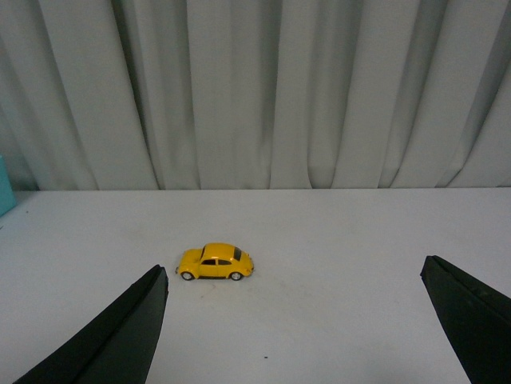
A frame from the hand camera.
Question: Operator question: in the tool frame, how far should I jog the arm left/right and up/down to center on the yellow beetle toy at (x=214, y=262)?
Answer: 2.4 in left, then 8.3 in down

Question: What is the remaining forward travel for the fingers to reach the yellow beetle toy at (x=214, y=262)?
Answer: roughly 9.3 in

